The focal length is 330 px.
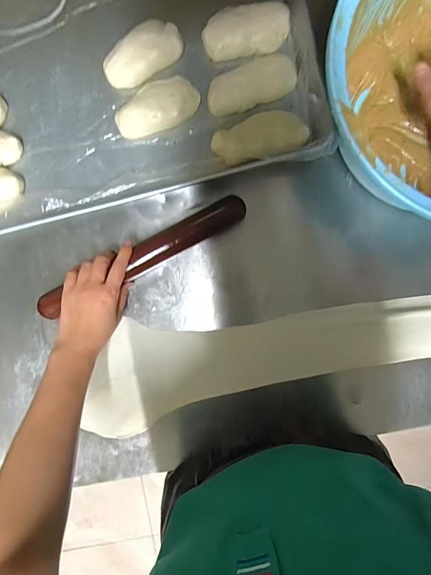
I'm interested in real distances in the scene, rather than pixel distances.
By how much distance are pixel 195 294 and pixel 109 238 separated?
0.156 metres

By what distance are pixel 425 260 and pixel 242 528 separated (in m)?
0.449

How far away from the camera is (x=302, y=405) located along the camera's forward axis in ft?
1.593

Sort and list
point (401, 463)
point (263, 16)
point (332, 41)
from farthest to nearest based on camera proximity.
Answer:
point (401, 463)
point (263, 16)
point (332, 41)

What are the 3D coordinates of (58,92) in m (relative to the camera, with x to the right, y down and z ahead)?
(-0.234, -0.289, 0.494)

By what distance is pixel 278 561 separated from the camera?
191mm

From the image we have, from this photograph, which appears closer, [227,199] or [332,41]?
[332,41]

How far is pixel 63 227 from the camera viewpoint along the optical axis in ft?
1.630

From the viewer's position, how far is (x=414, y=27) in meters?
0.475

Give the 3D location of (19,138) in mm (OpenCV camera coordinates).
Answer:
(-291, -222, 494)

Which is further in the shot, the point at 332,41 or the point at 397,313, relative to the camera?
the point at 397,313

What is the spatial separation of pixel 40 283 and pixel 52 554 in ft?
1.104

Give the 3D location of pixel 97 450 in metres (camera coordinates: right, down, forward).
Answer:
(-0.182, 0.250, 0.508)

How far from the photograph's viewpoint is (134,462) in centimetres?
50.8

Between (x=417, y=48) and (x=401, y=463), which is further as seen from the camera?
(x=401, y=463)

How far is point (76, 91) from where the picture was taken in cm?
49.3

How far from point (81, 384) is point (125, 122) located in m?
0.365

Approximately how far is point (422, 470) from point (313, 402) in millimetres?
1184

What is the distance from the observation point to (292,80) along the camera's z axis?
465mm

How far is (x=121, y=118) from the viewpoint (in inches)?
18.78

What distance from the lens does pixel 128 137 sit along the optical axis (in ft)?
1.598

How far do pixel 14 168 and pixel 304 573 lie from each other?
1.898ft

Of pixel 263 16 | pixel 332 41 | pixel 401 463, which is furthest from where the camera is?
pixel 401 463
